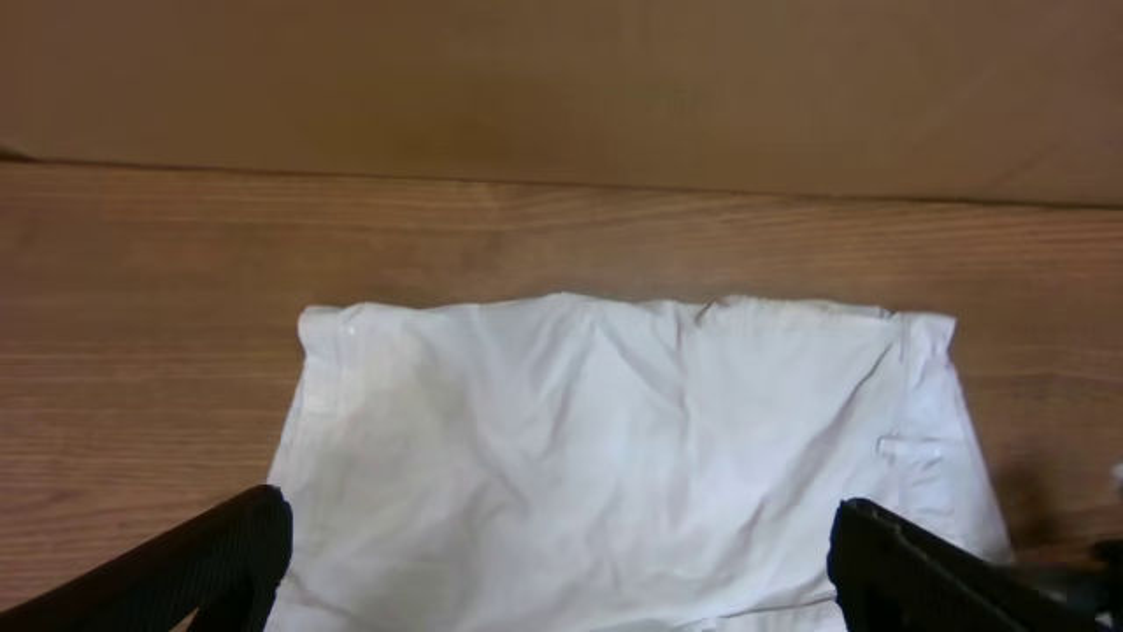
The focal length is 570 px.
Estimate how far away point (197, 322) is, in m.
0.433
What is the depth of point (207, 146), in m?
0.430
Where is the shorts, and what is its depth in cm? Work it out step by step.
Location: (613, 459)
Edge pixels: (272, 462), (983, 462)
Size in pixels = 983 − 272 = 711 px
Real size ≈ 54.4 cm
Distance from the camera = focal length × real size ÷ size in pixels = 570 × 54.4 ÷ 711 = 43.6 cm
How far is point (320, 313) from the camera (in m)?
0.439
